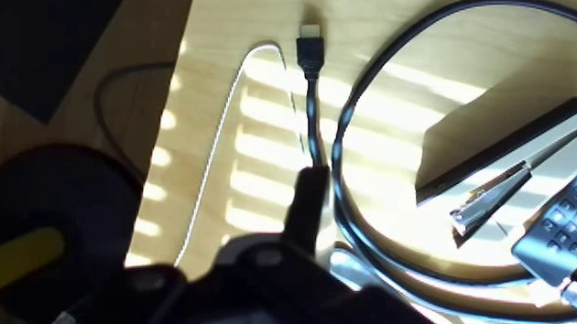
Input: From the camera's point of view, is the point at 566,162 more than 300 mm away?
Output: Yes
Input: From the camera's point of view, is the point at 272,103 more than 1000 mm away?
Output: No
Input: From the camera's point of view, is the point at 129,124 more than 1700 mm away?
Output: No
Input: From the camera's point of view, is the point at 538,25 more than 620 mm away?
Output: No
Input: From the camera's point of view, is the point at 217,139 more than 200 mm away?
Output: Yes
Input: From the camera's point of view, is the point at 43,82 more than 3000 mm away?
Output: No
